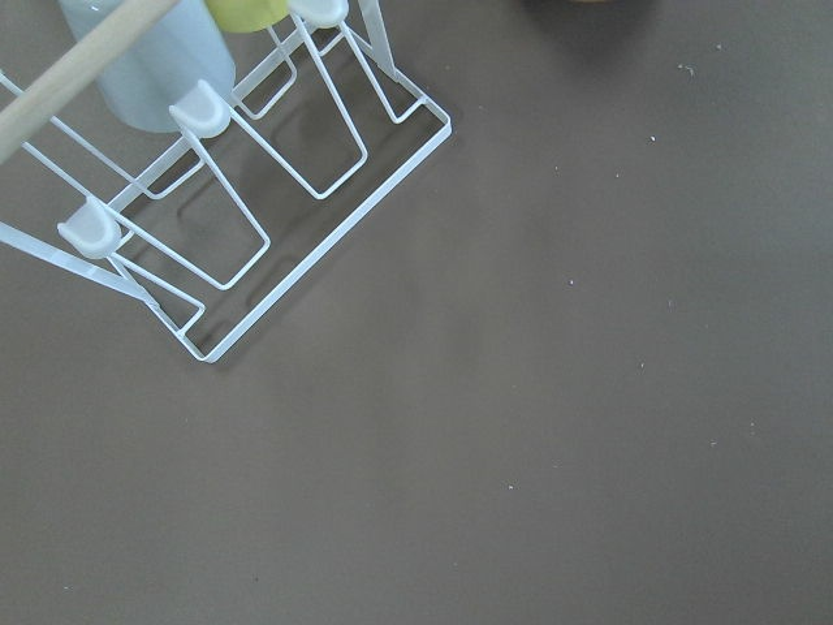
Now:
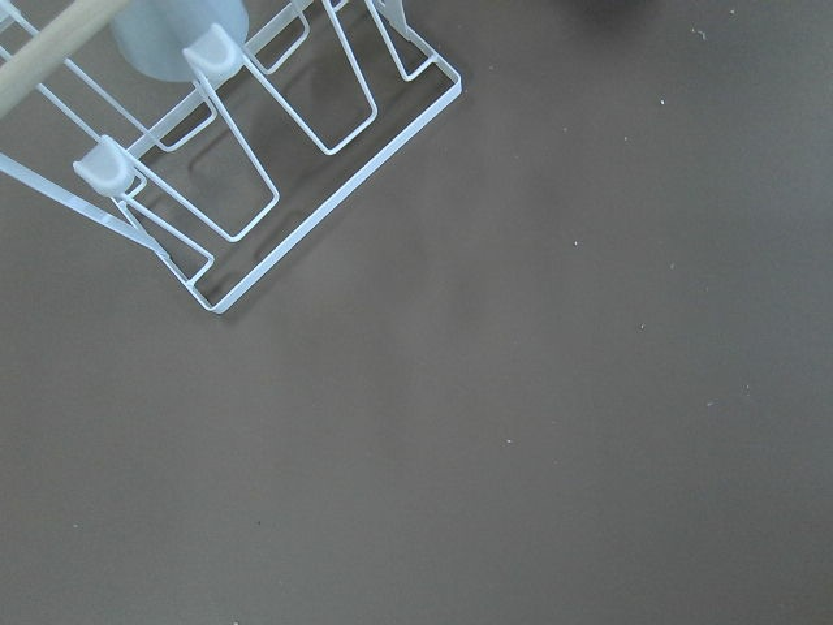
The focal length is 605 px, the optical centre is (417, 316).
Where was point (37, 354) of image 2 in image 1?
[23, 410]
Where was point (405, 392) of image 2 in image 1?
[403, 440]
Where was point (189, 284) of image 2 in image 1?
[180, 334]
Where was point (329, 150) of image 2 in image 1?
[320, 194]
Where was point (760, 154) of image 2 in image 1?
[753, 188]
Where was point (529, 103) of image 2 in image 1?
[519, 143]
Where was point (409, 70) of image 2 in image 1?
[398, 113]
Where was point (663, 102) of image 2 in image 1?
[654, 139]
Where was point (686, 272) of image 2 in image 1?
[684, 309]
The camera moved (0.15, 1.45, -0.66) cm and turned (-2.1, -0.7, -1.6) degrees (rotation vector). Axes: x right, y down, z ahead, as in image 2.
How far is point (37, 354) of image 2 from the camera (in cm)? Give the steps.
Match in image 1: (23, 410)
Lens distortion: small
Without the rotation = (23, 410) rotated by (2.1, 0.7, 1.6) degrees = (33, 376)
Disparity in y = 376 - 354 = 22 px
Pixels from centre = 376 - 316 = 60 px
Depth = (focal length * move down - pixels from centre * move ahead) / disparity = (605 * 1.45 - 60 * (-0.66)) / 22 = (877.25 - (-39.6)) / 22 = 916.85 / 22 = 41.7 cm
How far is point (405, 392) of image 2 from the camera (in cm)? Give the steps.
Match in image 1: (403, 440)
Lens distortion: small
Without the rotation = (403, 440) rotated by (2.1, 0.7, 1.6) degrees = (407, 417)
Disparity in y = 417 - 392 = 25 px
Pixels from centre = 417 - 316 = 101 px
Depth = (focal length * move down - pixels from centre * move ahead) / disparity = (605 * 1.45 - 101 * (-0.66)) / 25 = (877.25 - (-66.66)) / 25 = 943.91 / 25 = 37.8 cm
